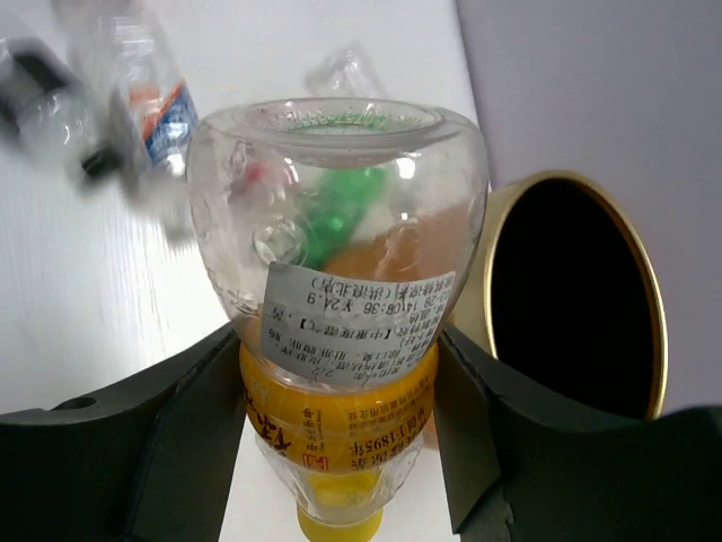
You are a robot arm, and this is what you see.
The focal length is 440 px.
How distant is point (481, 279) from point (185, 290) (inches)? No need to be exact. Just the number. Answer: 11
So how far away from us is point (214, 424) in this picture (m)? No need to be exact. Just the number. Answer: 0.11
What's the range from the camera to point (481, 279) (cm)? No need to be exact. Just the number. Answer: 26
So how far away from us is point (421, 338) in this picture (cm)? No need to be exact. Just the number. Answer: 10
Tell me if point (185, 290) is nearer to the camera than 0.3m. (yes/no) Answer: No
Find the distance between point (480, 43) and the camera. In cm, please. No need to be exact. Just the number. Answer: 68
